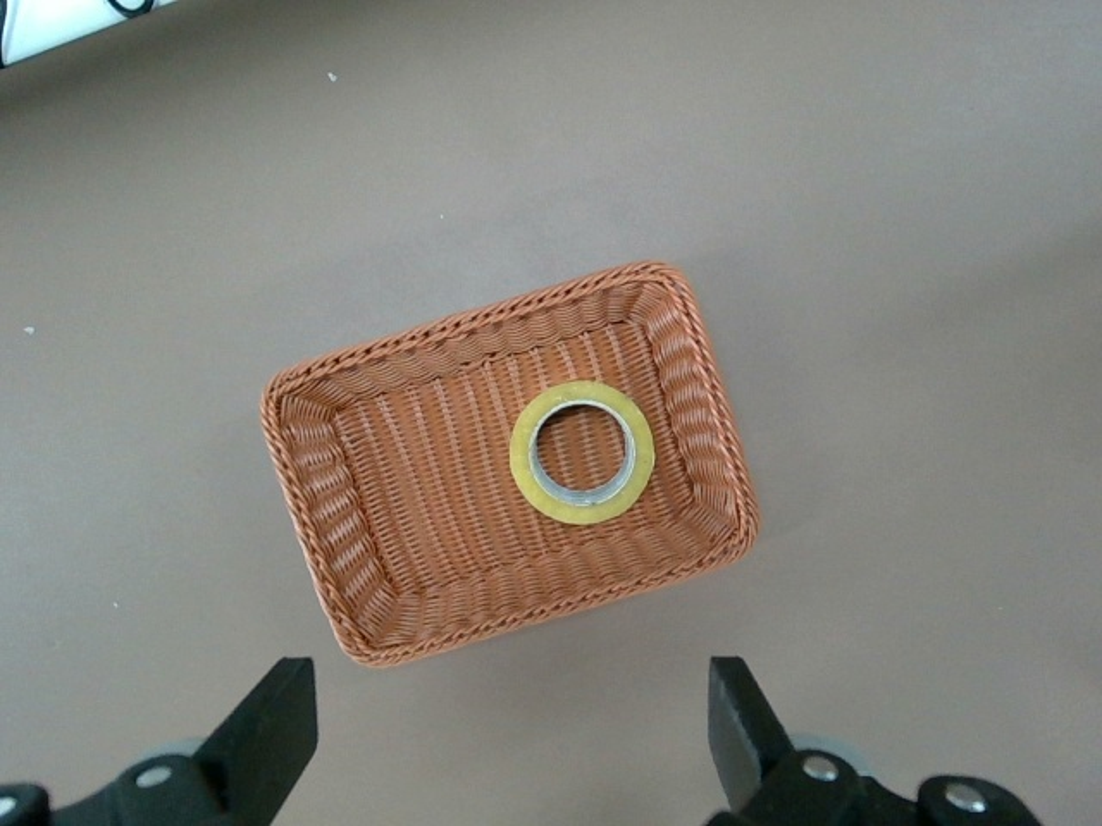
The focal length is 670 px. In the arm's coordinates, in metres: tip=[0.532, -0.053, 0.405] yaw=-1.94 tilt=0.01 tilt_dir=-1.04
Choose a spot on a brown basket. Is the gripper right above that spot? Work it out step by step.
Brown basket: pixel (431, 554)
Where the gripper would land: (541, 459)
Gap right in the image ≈ -0.097 m
Gap up in the image ≈ -0.082 m
Image right, in the arm's axes = (cos(yaw), sin(yaw)) = (cos(-1.94), sin(-1.94)) = (-0.361, -0.933)
Image up, in the arm's axes = (-sin(yaw), cos(yaw)) = (0.933, -0.361)
Move = gap right * image right + gap up * image up = -0.097 * (-0.361, -0.933) + (-0.082) * (0.933, -0.361) = (-0.041, 0.120) m
New position = tip + move = (0.532, -0.053) + (-0.041, 0.120) = (0.491, 0.067) m
Distance to move = sqrt((-0.041)^2 + 0.120^2) = 0.127 m
Lined up (within 0.02 m)? 0.127 >= 0.02, so no
